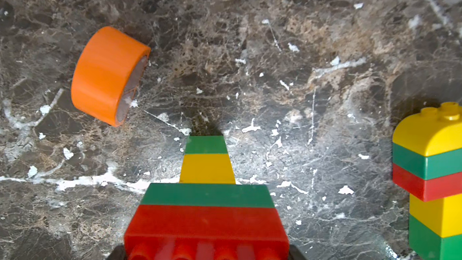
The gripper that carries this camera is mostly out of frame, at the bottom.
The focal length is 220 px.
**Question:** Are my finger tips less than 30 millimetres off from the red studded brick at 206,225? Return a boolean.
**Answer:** true

